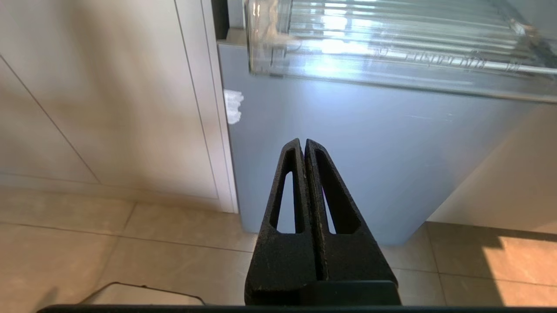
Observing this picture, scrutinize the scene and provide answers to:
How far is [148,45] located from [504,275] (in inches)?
52.86

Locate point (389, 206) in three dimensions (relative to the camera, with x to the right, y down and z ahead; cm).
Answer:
(32.3, 15.1, 83.8)

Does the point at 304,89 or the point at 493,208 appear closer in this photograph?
the point at 304,89

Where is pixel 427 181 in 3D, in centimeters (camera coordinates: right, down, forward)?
(38.5, 7.0, 74.0)

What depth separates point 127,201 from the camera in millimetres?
1137

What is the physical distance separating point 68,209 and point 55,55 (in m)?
0.70

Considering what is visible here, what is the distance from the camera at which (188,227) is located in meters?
1.09

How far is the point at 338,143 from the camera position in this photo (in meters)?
0.66

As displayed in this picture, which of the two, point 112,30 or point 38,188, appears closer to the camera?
point 112,30

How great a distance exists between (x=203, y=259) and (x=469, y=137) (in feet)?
2.96

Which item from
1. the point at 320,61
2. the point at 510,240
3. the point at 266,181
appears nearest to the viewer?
the point at 320,61

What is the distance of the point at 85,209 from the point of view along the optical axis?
43.29 inches

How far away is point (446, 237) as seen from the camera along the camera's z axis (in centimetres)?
110.1

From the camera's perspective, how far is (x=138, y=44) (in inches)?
23.74

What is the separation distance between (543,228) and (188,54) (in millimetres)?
1300

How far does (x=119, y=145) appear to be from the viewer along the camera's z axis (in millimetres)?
870

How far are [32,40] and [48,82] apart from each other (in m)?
0.12

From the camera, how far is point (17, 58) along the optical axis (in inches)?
25.84

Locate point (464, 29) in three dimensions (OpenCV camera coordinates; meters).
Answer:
(0.311, -0.212, 0.477)

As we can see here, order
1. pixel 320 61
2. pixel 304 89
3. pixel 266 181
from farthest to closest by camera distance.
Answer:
pixel 266 181
pixel 304 89
pixel 320 61

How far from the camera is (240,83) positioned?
55.9 cm

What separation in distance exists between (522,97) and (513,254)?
0.99 meters
